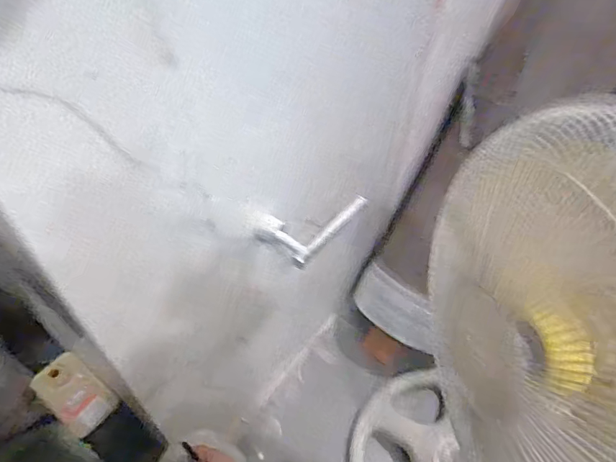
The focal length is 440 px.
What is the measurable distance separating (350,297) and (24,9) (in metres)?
0.997

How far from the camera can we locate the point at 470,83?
38.67 inches

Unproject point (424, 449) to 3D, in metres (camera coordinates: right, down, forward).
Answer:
(0.242, 0.453, 0.920)

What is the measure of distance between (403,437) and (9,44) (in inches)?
37.82

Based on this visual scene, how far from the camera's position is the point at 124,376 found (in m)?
0.550

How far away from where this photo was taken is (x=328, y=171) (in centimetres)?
86.8

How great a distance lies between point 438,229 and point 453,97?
0.584 m

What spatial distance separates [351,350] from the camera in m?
1.141

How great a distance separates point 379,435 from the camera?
971 mm

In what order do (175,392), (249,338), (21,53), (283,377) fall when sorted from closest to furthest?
(21,53) → (175,392) → (249,338) → (283,377)

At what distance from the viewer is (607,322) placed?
413mm

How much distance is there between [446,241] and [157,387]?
44.4cm

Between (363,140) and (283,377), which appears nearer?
(363,140)

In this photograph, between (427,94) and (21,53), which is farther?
(427,94)

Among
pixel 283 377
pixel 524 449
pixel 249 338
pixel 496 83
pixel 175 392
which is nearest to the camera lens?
pixel 524 449

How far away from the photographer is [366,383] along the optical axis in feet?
3.592

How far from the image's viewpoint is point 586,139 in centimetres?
41.8

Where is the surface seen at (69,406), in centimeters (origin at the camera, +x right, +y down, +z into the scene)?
(-42.8, 31.4, 79.6)

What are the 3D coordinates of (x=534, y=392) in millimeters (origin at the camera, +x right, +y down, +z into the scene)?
(216, 154, 423)

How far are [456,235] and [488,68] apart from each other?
586 mm

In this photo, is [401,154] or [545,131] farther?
[401,154]

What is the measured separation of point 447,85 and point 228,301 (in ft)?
2.108

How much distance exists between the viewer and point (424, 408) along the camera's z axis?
1031 mm
